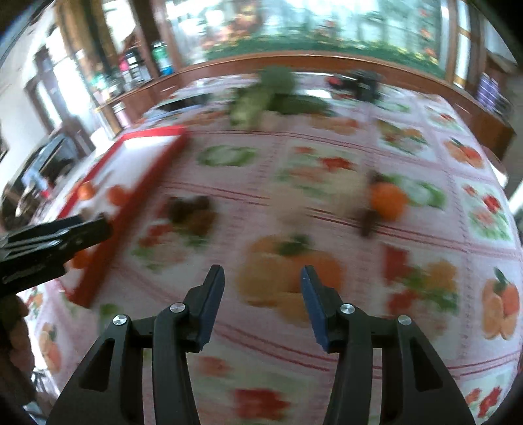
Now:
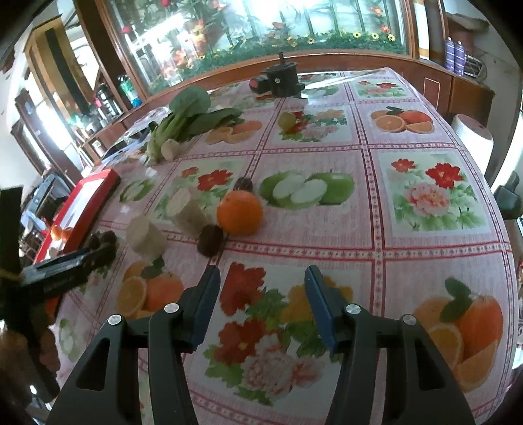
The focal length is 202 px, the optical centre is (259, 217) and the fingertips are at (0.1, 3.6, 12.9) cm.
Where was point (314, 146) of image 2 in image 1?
[413, 158]
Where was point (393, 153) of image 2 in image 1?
[463, 179]
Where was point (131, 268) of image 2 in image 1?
[256, 244]
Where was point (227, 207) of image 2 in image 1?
[386, 196]
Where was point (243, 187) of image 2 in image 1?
[382, 181]
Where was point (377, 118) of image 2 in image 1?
[448, 146]
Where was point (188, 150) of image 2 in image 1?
[290, 127]
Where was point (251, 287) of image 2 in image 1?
[402, 264]
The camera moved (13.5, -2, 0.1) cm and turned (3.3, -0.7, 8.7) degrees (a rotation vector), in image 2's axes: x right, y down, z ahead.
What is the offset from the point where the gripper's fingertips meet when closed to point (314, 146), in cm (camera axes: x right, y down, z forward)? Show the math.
In image 1: (413, 158)
Lens distortion: too large to triangulate
Estimated depth ≈ 20.7 cm
Right of the camera ≈ 6.1 cm
Down from the camera ≈ -7.9 cm
From the fingertips = (right, down, depth) - fingertips = (6.1, -7.9, 20.7) - (0.1, 3.6, 12.9) = (6.0, -11.5, 7.8) cm
Is that point where the fingertips would close? no
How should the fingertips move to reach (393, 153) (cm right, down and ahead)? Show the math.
In image 1: (463, 179)
Lens distortion: too large to triangulate
Estimated depth ≈ 16.2 cm
Right of the camera ≈ 13.3 cm
Down from the camera ≈ -6.4 cm
From the fingertips = (right, down, depth) - fingertips = (13.3, -6.4, 16.2) - (0.1, 3.6, 12.9) = (13.2, -10.0, 3.3) cm
Is that point where the fingertips would close? no
